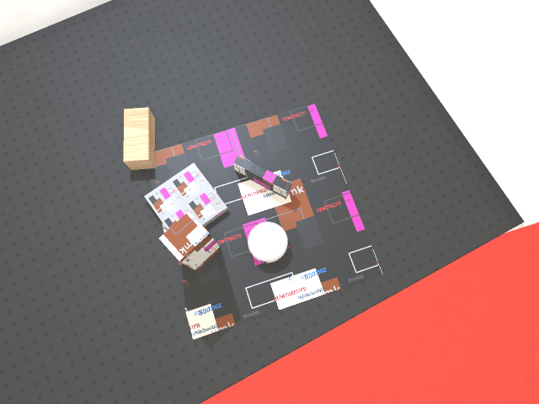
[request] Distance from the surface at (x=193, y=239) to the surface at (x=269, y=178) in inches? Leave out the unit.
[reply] 9.3
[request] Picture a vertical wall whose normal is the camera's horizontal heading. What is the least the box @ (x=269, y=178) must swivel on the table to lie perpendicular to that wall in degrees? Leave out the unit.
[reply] 62
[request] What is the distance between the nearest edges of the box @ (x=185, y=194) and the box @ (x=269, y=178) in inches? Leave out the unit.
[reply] 2.6
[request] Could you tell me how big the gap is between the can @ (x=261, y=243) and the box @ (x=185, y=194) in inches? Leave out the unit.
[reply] 2.9
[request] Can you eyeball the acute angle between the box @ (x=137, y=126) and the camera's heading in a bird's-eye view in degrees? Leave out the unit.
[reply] 6
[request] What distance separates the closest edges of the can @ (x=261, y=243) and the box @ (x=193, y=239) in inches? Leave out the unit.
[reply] 2.4
